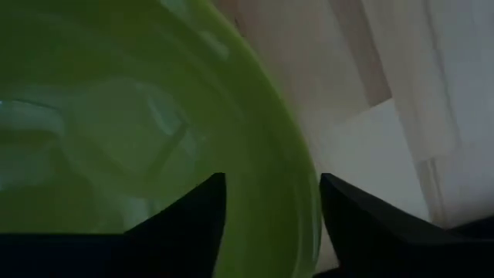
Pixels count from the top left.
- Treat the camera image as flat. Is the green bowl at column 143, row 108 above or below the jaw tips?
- above
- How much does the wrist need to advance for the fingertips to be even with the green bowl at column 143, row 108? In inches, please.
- roughly 1.6 in
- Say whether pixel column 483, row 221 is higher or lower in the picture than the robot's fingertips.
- lower
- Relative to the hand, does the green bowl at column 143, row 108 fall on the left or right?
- left
